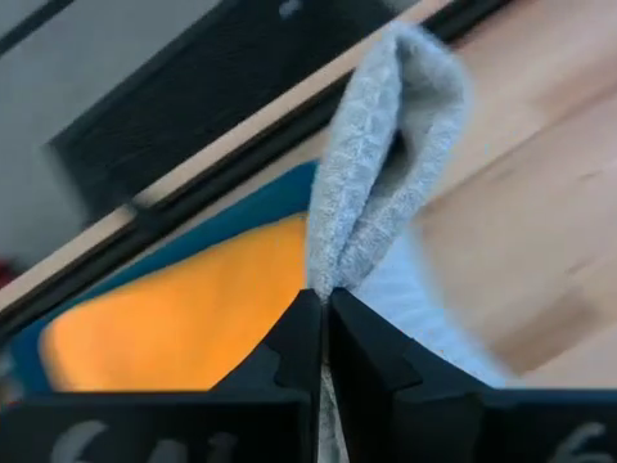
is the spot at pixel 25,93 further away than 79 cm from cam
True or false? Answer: True.
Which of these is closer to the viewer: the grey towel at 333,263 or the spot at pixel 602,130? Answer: The grey towel at 333,263.
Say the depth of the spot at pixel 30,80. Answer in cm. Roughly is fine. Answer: About 144 cm.
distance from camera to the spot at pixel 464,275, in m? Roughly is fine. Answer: About 0.30 m.
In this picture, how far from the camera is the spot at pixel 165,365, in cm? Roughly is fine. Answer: About 26 cm.
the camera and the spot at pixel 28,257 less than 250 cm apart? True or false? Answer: True.
